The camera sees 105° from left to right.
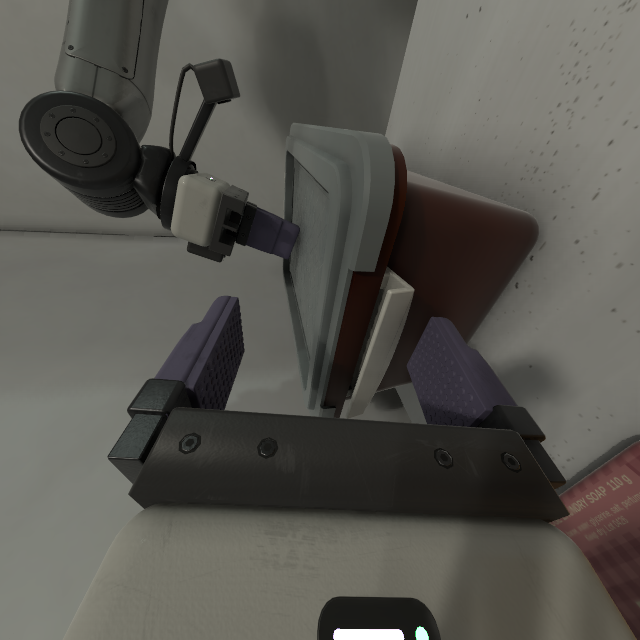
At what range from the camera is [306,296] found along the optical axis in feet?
0.828

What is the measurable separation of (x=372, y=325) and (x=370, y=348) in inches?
0.80

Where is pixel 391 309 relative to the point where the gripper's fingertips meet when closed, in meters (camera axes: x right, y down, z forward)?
(0.028, -0.013, -0.015)

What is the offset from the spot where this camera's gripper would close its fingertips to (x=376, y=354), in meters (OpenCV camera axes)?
(0.025, 0.011, 0.005)

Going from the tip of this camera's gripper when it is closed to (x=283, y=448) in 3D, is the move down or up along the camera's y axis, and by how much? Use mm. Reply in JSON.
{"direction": "down", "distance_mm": 22}

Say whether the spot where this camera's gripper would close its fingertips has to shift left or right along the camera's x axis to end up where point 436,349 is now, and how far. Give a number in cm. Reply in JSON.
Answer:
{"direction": "right", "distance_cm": 4.9}

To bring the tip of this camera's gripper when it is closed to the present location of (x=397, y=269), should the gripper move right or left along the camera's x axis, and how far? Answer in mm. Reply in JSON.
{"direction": "right", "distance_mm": 38}

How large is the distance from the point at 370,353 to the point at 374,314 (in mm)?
24

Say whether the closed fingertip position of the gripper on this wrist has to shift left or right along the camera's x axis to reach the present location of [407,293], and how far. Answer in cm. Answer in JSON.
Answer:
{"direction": "right", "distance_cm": 3.4}

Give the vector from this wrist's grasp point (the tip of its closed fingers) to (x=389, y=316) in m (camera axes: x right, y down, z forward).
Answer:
(0.027, -0.010, -0.012)

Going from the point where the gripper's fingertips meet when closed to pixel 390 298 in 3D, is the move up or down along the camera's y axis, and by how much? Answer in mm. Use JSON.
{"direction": "up", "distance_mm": 18}

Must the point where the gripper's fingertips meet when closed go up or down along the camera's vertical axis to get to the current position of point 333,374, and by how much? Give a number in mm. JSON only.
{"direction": "down", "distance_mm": 29}

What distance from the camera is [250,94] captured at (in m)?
0.519

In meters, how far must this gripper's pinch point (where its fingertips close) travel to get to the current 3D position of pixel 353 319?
0.016

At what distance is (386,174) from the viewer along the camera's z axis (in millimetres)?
94

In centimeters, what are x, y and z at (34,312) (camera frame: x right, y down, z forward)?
(-48.9, -1.3, 41.7)

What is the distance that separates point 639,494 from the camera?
11.0cm

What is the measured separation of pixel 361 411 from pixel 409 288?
0.103 metres

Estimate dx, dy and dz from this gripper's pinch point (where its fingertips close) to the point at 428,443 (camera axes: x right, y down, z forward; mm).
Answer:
(22, 24, -68)

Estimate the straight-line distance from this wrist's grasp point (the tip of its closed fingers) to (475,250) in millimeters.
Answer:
102
